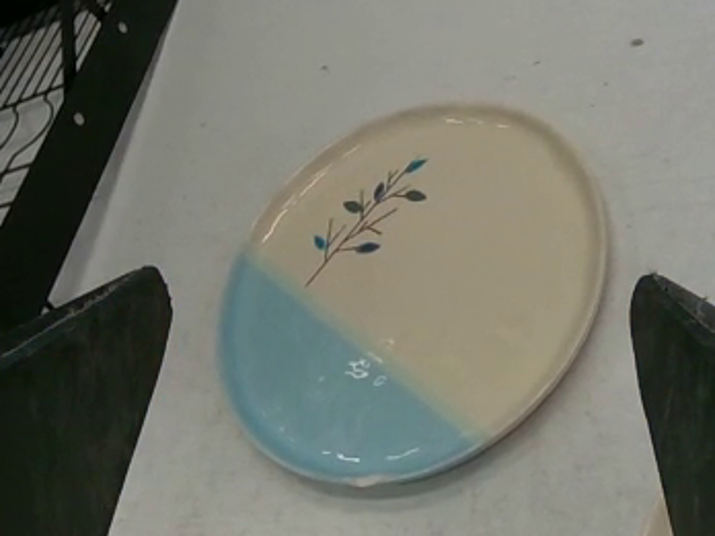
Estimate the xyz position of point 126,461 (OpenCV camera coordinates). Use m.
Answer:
(-0.038, 0.032, 0.139)

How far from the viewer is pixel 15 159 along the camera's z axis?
2.093 ft

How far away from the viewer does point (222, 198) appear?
0.510 metres

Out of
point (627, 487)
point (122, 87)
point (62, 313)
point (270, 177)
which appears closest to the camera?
point (62, 313)

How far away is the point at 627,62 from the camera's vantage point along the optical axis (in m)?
0.402

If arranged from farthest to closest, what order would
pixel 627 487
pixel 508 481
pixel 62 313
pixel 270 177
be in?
1. pixel 270 177
2. pixel 508 481
3. pixel 627 487
4. pixel 62 313

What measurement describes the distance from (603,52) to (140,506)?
1.093 feet

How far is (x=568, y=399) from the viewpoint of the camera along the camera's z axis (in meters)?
0.332

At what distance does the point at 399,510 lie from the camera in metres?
0.347

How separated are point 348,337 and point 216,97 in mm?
251

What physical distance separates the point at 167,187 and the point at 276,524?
256 millimetres

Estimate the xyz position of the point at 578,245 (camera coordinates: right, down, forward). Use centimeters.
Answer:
(10.0, -1.0, 35.7)

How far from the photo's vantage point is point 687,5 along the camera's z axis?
0.402 meters

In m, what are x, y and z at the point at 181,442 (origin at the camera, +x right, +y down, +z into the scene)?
(-0.088, 0.088, 0.426)

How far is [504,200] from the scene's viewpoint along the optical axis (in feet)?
1.280

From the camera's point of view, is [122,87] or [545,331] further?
[122,87]

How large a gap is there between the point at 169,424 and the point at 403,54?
0.256 m

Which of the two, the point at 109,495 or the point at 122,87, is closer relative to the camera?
the point at 109,495

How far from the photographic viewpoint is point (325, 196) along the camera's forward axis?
0.452 m

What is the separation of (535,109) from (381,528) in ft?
0.729

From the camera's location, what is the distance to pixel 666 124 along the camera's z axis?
1.223ft

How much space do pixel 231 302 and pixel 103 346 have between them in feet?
1.036

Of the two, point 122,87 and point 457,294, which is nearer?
point 457,294
